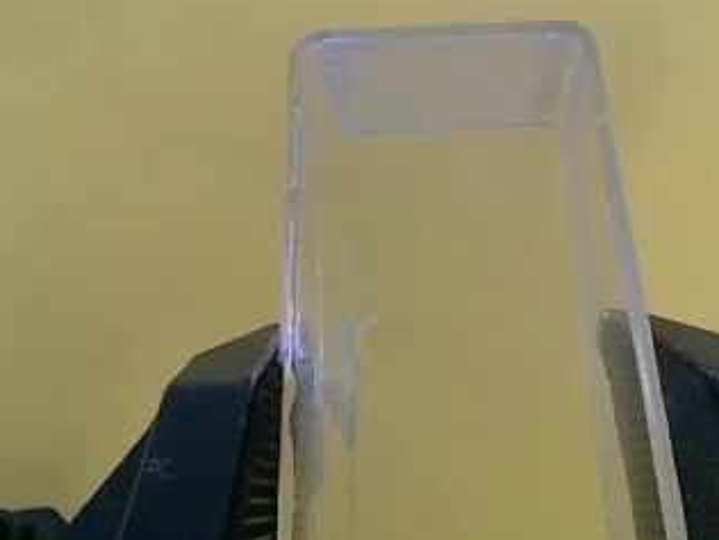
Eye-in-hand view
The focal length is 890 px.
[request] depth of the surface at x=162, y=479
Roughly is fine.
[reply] ~0.07m
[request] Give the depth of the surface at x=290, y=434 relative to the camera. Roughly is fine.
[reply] ~0.08m
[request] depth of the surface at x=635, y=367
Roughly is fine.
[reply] ~0.08m
